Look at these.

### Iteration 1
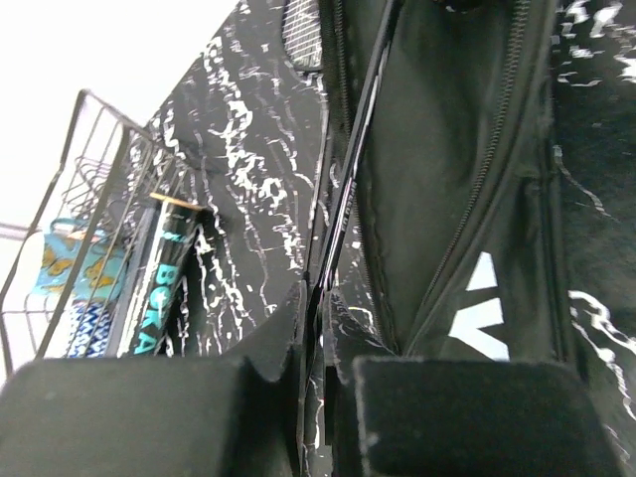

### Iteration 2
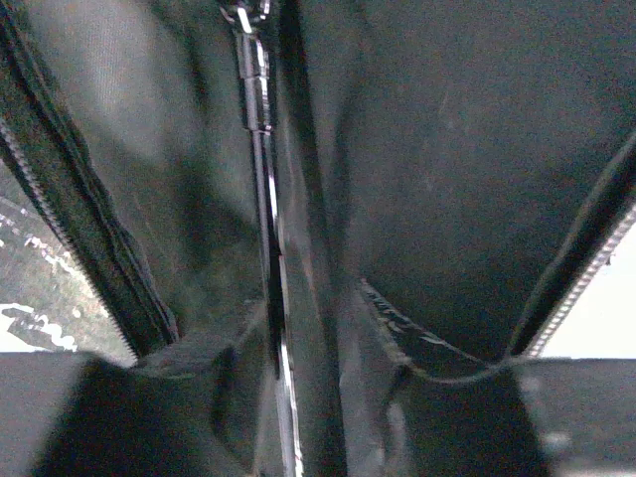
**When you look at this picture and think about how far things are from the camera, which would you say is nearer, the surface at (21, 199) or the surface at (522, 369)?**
the surface at (522, 369)

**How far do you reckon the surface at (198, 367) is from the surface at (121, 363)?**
~12.3 centimeters

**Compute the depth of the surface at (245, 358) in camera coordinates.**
~7.8 centimeters

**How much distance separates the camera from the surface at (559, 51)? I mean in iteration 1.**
~26.8 centimeters

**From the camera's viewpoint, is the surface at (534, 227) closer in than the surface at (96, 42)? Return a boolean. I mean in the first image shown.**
true

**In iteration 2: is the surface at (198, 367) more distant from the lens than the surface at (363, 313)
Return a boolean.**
false

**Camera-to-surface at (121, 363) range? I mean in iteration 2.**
~17.0 centimeters

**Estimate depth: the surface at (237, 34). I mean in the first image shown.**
~54.9 centimeters

